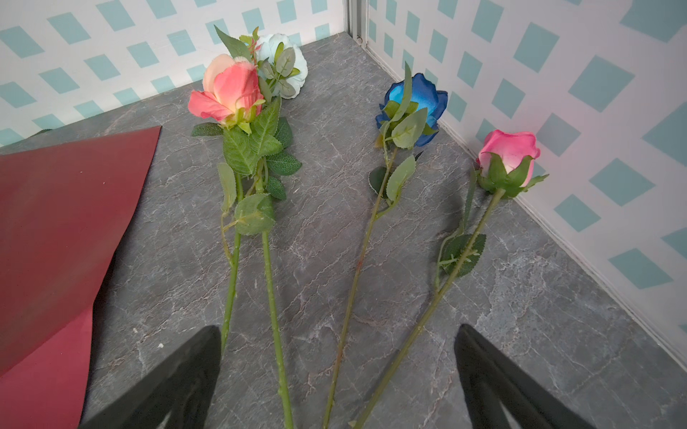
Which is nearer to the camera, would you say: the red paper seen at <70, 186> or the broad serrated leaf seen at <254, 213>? Closer: the broad serrated leaf
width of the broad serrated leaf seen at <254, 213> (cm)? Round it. Just about 3cm.
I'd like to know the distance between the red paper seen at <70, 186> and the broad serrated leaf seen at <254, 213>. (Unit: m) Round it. I get 0.26m.
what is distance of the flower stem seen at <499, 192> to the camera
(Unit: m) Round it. Roughly 0.23m.
